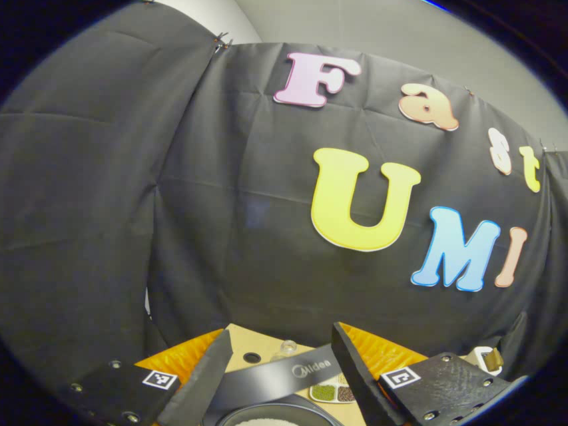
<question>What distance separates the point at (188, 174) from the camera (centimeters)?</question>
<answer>68</answer>
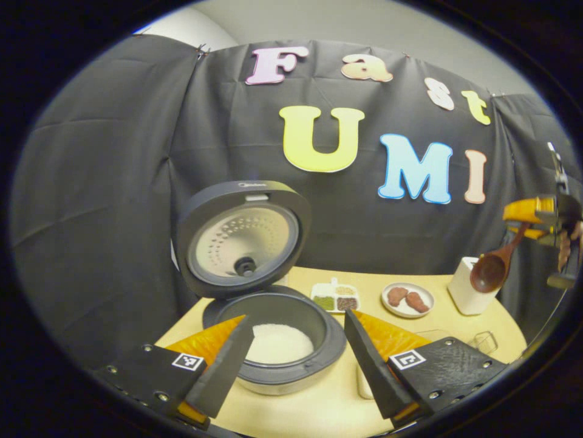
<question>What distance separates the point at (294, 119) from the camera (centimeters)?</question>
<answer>71</answer>
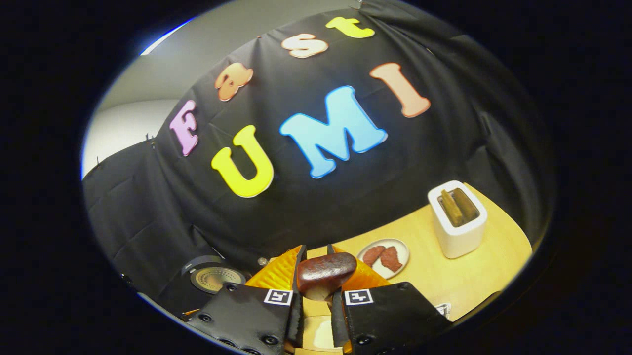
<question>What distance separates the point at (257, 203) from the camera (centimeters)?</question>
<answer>72</answer>
